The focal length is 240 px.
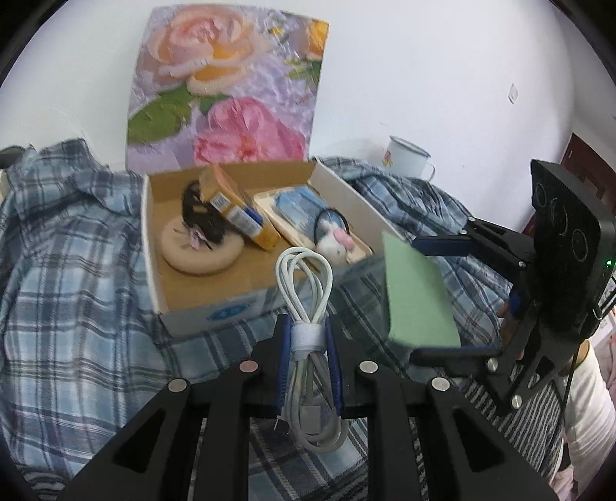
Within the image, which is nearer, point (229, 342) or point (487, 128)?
point (229, 342)

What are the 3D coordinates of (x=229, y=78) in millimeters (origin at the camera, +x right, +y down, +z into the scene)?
(-115, -267, 258)

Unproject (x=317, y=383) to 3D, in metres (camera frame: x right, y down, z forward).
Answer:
(0.005, 0.063, 0.109)

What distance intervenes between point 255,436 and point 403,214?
34.7cm

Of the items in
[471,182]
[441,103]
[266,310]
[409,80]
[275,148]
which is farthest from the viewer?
[471,182]

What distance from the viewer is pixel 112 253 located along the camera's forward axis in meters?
0.17

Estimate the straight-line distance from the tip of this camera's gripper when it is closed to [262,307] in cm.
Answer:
5.3

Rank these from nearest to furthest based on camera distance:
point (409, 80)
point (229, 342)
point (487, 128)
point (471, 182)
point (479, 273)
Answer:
point (229, 342) → point (479, 273) → point (409, 80) → point (487, 128) → point (471, 182)

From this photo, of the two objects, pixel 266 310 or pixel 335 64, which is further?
pixel 335 64

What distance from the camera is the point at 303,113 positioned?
33.1cm

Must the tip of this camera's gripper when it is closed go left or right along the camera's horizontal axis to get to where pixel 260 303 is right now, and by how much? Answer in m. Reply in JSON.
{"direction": "left", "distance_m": 0.034}

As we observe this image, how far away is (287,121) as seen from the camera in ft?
1.08

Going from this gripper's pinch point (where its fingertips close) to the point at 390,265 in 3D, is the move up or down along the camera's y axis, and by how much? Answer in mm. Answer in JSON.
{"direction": "up", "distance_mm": 31}

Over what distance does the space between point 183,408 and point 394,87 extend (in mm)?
660

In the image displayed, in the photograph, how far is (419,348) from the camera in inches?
4.48

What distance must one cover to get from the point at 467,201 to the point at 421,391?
3.936ft

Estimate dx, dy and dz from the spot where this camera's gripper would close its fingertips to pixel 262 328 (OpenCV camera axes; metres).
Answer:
(-0.034, 0.018, 0.043)

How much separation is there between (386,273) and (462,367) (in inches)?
2.97

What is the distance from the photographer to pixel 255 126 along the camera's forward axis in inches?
12.37

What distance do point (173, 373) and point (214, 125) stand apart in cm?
32.2

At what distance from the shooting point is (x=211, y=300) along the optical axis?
0.18 metres

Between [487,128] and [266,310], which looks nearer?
[266,310]

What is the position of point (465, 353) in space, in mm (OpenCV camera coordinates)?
(85, 51, 100)

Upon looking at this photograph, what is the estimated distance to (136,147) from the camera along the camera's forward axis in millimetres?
250

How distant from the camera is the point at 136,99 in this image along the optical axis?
213mm

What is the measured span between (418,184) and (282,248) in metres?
0.39

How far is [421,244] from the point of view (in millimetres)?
184
